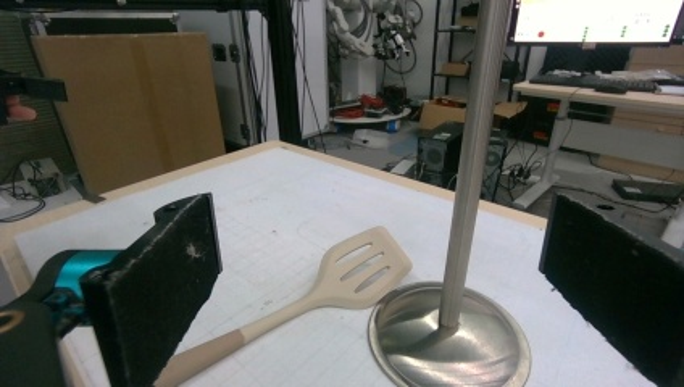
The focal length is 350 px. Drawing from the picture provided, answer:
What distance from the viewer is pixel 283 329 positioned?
1.141ft

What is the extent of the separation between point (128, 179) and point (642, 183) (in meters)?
2.836

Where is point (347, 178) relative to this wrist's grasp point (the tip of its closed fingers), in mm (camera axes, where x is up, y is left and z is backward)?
(35, -2, -562)

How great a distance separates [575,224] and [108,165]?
218.6 cm

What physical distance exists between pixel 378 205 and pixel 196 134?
5.908 feet

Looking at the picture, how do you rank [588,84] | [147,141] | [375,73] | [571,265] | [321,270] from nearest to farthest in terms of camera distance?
[571,265] < [321,270] < [588,84] < [147,141] < [375,73]

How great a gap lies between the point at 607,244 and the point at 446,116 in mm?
2680

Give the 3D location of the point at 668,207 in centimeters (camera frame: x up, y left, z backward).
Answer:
(-7.2, -163.7, -174.5)

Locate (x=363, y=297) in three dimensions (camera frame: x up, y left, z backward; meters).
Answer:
(-0.114, -0.024, -0.380)

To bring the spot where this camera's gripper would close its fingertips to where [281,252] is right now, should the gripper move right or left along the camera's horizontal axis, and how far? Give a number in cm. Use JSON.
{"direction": "left", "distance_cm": 8.9}

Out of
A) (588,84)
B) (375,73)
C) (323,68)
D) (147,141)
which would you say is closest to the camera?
(588,84)

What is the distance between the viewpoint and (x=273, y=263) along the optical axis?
1.456ft

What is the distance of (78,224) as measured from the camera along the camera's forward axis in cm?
54.7

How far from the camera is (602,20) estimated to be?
144.6 centimetres

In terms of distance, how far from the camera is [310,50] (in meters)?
2.445

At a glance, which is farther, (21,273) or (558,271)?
(21,273)

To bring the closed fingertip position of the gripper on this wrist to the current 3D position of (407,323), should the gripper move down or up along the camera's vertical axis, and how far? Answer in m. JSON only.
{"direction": "down", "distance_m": 0.121}

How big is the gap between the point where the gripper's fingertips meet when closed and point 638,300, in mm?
68

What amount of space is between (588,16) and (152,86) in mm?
2069

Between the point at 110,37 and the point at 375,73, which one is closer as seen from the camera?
the point at 110,37

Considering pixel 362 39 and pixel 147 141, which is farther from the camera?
pixel 362 39

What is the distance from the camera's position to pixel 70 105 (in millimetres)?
1636

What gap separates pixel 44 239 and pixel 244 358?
40.8cm

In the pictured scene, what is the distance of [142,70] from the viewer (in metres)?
1.766

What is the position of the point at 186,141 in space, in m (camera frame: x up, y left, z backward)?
(0.303, 0.909, -2.045)

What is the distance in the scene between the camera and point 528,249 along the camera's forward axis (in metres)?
0.452

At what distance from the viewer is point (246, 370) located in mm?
307
